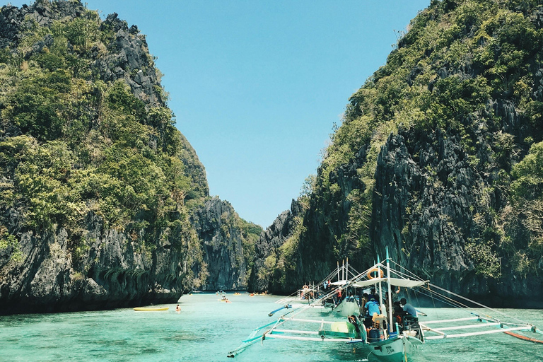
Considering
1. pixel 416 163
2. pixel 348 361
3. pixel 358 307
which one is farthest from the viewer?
pixel 416 163

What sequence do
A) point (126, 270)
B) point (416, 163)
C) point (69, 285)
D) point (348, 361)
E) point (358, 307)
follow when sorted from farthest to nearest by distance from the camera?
point (416, 163) → point (126, 270) → point (69, 285) → point (358, 307) → point (348, 361)

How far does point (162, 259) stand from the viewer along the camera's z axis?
133 ft

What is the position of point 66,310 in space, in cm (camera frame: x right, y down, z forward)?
(-1556, 987, 3064)

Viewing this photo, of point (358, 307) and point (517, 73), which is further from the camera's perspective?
point (517, 73)

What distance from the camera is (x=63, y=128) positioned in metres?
34.4

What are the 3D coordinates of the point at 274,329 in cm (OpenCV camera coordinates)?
(13, 588, 1600)

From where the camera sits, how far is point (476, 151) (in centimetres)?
3603

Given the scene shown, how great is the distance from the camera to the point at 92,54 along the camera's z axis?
156ft

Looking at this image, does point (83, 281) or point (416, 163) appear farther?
point (416, 163)

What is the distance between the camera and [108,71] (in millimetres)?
45750

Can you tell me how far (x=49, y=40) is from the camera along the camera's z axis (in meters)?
45.9

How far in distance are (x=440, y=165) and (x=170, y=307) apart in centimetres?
2993

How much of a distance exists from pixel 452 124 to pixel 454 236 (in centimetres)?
1054

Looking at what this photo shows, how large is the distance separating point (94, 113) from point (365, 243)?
32.0 metres

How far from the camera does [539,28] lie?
117ft

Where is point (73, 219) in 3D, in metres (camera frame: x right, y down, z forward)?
(-13.93, 2.71, 28.30)

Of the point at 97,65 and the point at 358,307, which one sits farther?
the point at 97,65

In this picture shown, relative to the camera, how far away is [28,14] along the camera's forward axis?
5294 centimetres

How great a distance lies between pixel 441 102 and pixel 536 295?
18.7 metres

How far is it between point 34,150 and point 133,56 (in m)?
25.3

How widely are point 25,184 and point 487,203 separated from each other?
35.1 metres

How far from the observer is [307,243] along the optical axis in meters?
66.2
